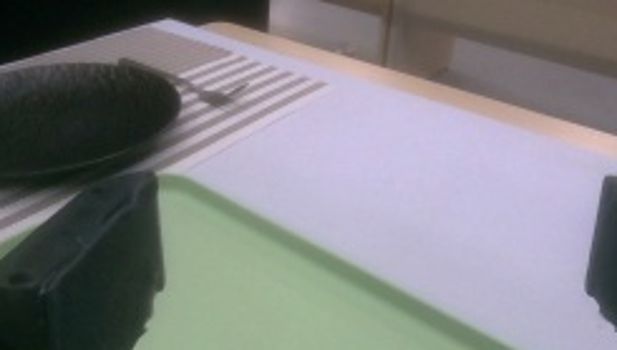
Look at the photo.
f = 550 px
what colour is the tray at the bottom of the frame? Light green
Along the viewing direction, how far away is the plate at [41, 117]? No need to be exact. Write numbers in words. forty-eight centimetres
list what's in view A dark round plate or pan, a fork, a striped placemat, a green tray, a table with a white surface, and two dark gripper fingers.
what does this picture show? A gripper's view of a white-topped table with a green tray in front and a dark round dish and a fork on a striped placemat at the left.
